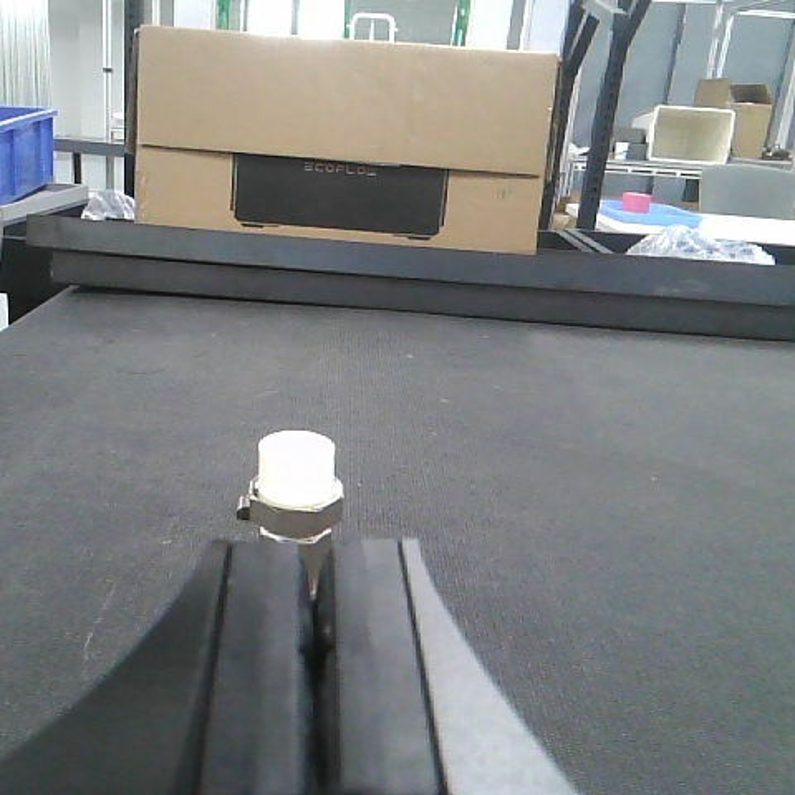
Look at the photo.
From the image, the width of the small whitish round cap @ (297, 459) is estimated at 1.2 inches.
